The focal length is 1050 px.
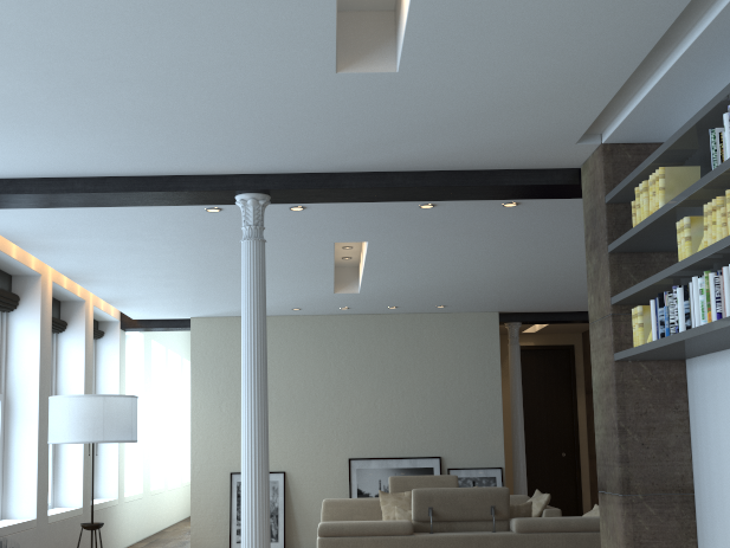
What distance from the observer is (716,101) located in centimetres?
433

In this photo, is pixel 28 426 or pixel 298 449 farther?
pixel 298 449

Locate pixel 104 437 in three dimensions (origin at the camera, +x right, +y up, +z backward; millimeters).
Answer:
(-1996, -1251, -7964)

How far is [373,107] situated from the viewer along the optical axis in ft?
17.5

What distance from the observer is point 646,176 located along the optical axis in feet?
18.0

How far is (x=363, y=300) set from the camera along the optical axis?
12.4 m

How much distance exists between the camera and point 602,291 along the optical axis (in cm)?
612

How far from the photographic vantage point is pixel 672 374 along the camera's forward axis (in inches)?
232

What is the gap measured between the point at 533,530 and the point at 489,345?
5534 millimetres

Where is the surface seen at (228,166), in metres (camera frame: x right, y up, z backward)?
(-0.83, 0.65, -6.38)

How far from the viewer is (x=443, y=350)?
44.8 ft

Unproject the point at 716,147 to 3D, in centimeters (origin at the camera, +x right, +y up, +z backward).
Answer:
(146, 53, -443)

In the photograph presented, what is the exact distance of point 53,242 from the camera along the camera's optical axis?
8.53m

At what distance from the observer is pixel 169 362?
19.4 m

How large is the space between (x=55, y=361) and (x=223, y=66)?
309 inches

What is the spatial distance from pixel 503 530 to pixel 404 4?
5.33 m

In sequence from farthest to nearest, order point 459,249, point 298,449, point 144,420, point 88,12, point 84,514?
point 144,420, point 298,449, point 84,514, point 459,249, point 88,12

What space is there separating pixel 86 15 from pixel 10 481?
678 centimetres

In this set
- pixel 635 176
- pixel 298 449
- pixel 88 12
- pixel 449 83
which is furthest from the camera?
pixel 298 449

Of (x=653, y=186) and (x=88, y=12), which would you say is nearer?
(x=88, y=12)

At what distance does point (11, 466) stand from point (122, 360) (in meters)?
4.20

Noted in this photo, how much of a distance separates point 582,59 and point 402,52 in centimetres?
83

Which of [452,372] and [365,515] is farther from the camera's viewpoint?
[452,372]
